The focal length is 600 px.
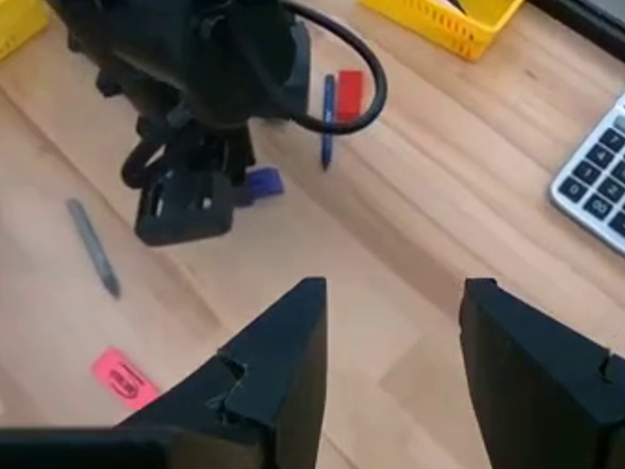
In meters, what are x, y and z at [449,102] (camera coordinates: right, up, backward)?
(0.114, 0.109, -0.486)

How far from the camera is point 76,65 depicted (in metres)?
0.527

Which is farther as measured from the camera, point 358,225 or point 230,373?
point 358,225

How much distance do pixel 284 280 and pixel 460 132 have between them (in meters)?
0.184

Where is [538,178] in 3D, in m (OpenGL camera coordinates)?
(0.175, 0.043, -0.454)

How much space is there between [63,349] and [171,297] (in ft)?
0.260

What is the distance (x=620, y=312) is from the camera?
16.09 inches

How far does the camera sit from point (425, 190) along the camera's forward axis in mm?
457

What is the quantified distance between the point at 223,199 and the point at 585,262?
264 mm

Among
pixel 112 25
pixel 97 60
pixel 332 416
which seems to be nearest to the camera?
pixel 112 25

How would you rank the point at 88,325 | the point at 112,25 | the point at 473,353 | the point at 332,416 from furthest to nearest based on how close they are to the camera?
1. the point at 88,325
2. the point at 332,416
3. the point at 112,25
4. the point at 473,353

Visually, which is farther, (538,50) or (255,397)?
(538,50)

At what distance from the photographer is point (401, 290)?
426 millimetres

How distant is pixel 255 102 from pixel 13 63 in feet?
1.173

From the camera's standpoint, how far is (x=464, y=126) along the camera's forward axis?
47.7cm

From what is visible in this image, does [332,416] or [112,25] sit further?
[332,416]

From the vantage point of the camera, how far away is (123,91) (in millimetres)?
339

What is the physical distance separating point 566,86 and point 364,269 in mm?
236

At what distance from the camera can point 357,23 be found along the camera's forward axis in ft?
1.730

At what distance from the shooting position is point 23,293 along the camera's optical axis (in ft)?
1.460

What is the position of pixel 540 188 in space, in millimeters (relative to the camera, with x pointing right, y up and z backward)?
(175, 36, -451)

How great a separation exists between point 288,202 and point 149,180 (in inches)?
5.09

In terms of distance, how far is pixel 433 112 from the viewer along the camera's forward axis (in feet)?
1.589
